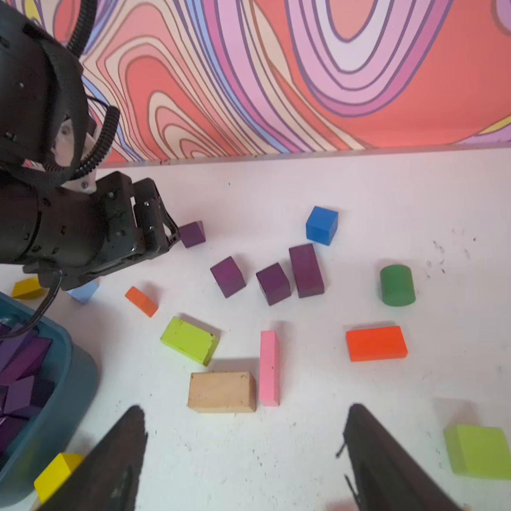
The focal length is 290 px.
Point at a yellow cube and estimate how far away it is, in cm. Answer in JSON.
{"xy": [66, 459], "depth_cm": 27.3}
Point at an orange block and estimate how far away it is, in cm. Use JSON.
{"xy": [372, 344], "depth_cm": 28.2}
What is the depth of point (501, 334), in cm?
27.3
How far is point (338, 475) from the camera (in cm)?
24.5
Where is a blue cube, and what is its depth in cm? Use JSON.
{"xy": [323, 221], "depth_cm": 35.4}
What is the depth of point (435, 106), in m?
0.404
